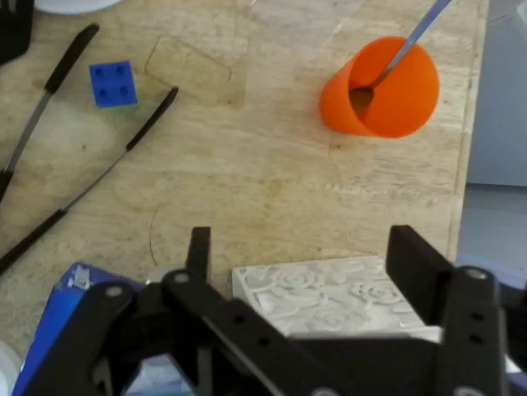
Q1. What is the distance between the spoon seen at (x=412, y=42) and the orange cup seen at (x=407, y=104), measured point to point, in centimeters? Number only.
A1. 5.6

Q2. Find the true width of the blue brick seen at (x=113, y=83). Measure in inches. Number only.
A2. 1.3

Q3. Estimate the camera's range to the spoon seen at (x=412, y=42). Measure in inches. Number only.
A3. 11.6

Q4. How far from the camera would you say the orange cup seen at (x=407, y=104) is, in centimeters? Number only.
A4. 33.6

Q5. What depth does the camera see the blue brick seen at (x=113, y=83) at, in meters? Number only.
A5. 0.315

